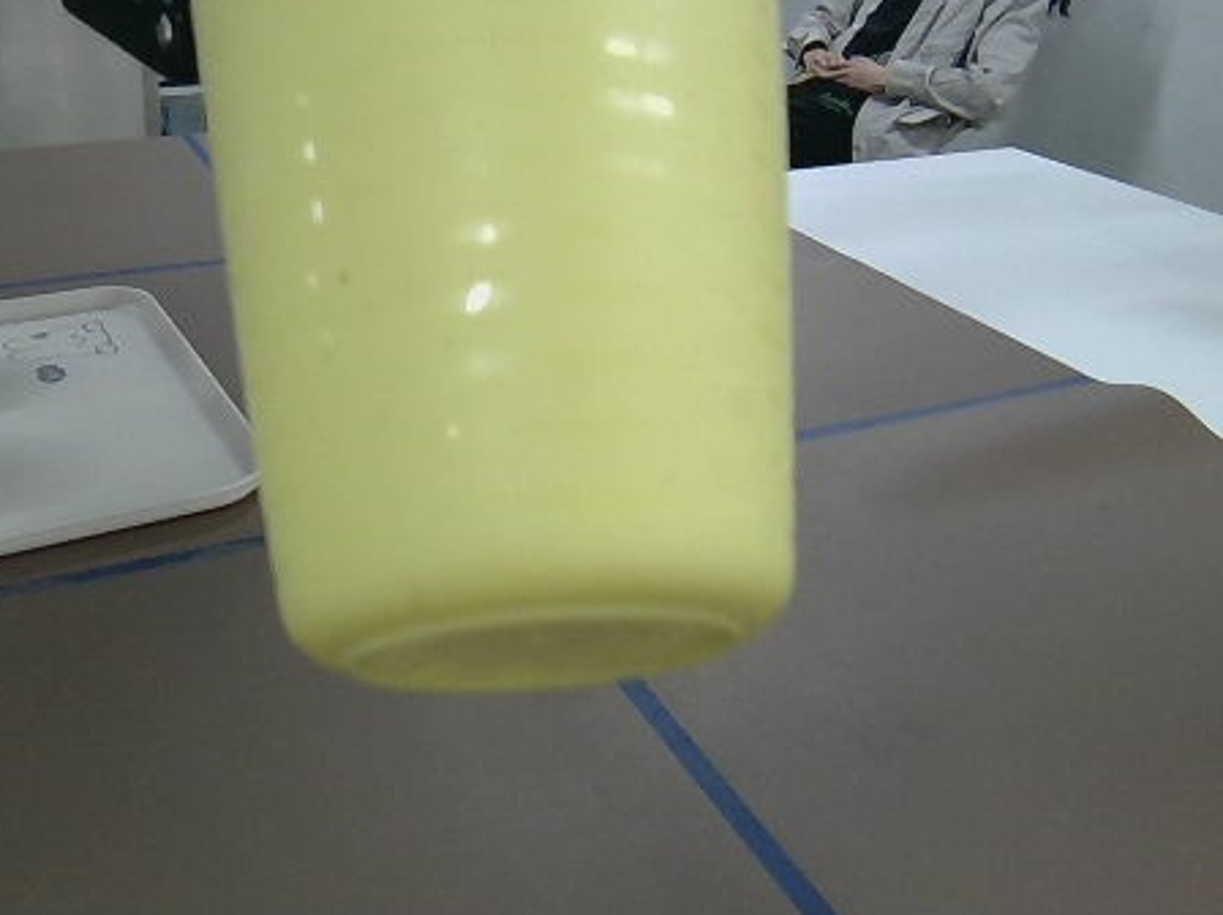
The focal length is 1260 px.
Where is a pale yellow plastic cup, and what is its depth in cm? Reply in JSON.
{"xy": [491, 25], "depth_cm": 14.2}
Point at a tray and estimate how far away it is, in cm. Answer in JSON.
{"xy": [80, 420], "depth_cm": 69.6}
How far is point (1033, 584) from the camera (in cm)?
55.9
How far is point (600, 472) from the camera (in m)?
0.140
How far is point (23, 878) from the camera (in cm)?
40.4
